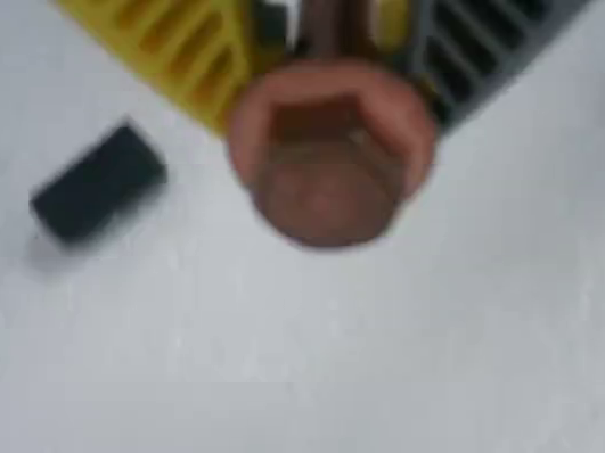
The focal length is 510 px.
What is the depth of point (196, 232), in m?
0.283
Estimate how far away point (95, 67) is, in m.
0.280
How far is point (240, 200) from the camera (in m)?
0.289
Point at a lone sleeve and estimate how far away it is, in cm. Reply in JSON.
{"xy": [98, 183], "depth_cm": 26.0}
